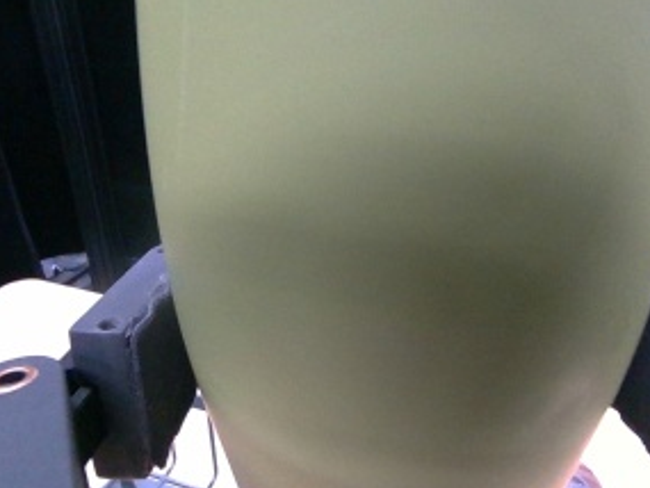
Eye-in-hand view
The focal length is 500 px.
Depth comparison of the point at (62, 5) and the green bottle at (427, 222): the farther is the point at (62, 5).
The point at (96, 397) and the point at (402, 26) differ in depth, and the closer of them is the point at (402, 26).
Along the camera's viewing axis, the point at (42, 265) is 137.2 cm out.
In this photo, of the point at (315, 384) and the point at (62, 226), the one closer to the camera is the point at (315, 384).
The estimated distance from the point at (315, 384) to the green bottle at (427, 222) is 2.5 cm.
